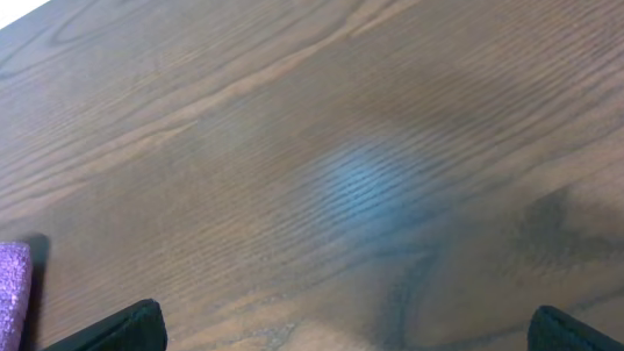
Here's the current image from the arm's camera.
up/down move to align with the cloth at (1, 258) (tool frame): Down 8 cm
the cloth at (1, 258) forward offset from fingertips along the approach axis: 15 cm
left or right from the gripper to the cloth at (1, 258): Left
